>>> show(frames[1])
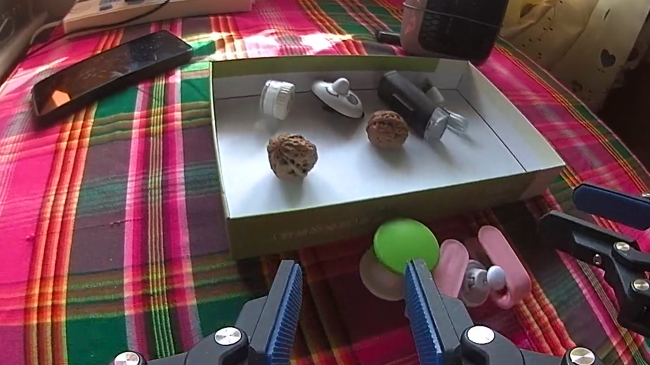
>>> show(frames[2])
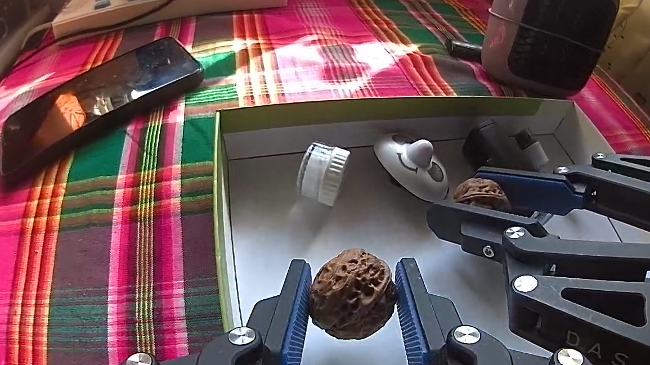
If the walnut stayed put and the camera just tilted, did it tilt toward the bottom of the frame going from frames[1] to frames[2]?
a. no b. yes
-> a
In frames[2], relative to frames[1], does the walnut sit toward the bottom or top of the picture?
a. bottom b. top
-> a
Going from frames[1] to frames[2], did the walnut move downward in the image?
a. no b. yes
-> b
